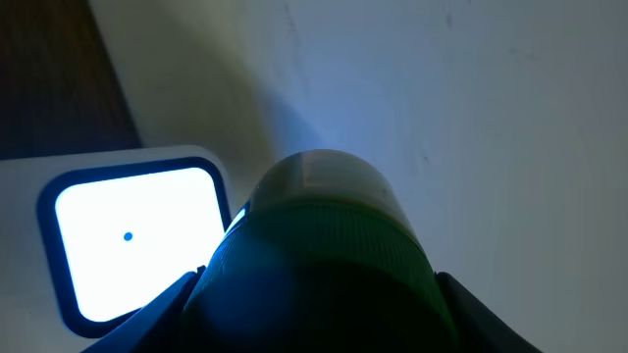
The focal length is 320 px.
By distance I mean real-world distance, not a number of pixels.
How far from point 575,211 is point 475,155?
0.06 metres

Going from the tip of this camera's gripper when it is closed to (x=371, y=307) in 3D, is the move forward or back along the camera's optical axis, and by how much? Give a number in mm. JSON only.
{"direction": "back", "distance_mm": 32}

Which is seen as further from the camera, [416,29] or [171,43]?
[171,43]

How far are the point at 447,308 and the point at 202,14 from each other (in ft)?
0.71

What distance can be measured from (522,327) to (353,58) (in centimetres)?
18.4

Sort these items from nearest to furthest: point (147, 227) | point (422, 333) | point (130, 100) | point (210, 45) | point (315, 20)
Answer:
point (422, 333) → point (147, 227) → point (315, 20) → point (210, 45) → point (130, 100)

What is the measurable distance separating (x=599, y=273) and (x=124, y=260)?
0.24 meters

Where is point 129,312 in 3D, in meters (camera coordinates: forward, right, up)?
(0.147, -0.085, -0.064)

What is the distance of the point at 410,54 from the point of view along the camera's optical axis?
0.17 m

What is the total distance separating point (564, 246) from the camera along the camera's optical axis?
167 mm

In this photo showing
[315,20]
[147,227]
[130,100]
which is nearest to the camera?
[147,227]

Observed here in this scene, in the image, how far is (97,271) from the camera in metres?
0.14

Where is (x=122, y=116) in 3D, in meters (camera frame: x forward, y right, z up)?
(0.238, -0.142, 0.045)

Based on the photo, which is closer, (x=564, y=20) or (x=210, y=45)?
(x=564, y=20)

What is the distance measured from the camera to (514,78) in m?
0.15

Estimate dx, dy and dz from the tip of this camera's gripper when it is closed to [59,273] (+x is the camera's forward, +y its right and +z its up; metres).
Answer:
(0.036, -0.104, -0.006)

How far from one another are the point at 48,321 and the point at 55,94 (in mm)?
146

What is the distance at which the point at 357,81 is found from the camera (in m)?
0.18

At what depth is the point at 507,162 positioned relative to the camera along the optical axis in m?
0.17

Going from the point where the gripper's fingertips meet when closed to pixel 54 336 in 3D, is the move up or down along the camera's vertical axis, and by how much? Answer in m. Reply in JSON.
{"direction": "down", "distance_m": 0.030}

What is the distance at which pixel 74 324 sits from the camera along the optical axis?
0.13 m

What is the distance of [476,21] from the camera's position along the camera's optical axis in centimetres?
15.5

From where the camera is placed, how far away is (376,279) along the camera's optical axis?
0.06 metres

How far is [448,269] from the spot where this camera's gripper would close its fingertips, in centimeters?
12.9

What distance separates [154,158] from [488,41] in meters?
0.18

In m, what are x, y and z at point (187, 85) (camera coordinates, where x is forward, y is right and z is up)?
(0.225, -0.087, 0.064)

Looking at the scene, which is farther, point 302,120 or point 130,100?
point 130,100
